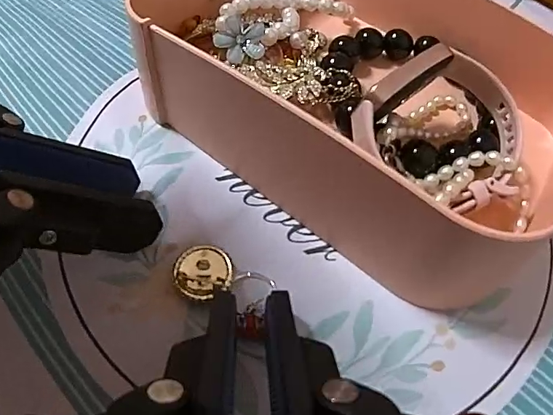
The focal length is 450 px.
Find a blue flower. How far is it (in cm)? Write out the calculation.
Position in the image: (244, 42)
Edges: (212, 38), (260, 40)
Apparent span = √((260 − 212)² + (40 − 38)²) = 48 px
True span ≈ 2.0 cm
Depth = focal length × true span ÷ apparent span = 450 × 2.0 ÷ 48 = 18.8 cm
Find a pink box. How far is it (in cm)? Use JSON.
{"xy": [438, 259], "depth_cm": 11.0}
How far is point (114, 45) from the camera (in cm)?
21.7
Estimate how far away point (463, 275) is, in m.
0.111
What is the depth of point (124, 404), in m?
0.073
